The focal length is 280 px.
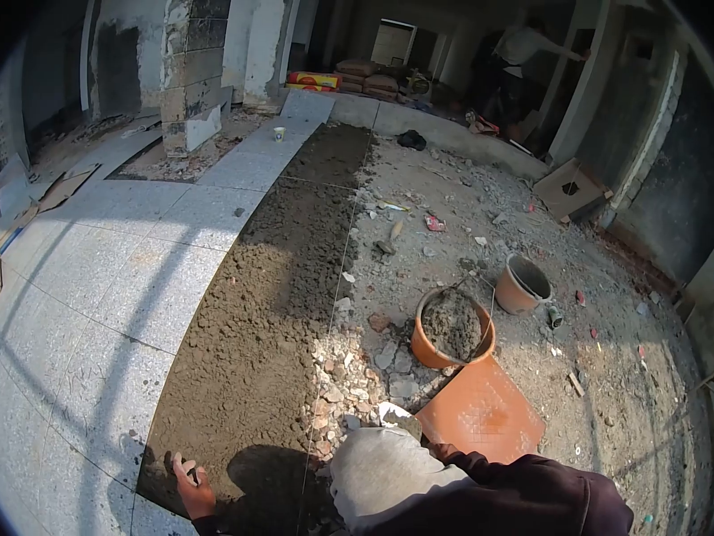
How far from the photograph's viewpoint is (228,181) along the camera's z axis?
3.863 ft

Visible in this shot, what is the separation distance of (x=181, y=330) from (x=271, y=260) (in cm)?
39.5

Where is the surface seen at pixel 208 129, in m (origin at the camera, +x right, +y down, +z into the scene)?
(-0.925, -0.883, 1.387)

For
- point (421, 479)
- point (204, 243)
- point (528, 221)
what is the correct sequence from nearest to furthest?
point (421, 479) → point (204, 243) → point (528, 221)

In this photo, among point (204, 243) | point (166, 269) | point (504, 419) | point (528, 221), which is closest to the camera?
point (504, 419)

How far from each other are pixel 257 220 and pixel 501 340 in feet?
3.497

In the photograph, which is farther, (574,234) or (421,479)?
(574,234)

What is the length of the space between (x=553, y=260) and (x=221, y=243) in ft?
5.819

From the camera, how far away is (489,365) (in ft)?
2.630

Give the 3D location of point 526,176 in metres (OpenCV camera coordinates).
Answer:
(1.772, -0.996, 2.384)

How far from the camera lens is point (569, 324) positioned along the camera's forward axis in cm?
103.4

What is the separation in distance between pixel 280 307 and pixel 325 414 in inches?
13.48

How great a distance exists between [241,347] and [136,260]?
567mm

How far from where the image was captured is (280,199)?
1181mm

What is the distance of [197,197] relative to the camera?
3.485 ft

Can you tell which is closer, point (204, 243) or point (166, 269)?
point (166, 269)

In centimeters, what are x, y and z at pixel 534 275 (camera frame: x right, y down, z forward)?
(73.8, 1.8, 97.6)

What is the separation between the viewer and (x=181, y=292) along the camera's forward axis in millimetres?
729

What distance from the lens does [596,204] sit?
64.91 inches

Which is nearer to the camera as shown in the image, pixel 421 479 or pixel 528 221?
pixel 421 479

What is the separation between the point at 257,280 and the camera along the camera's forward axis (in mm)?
857

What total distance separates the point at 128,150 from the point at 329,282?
1.881 m

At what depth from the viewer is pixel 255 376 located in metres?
0.630
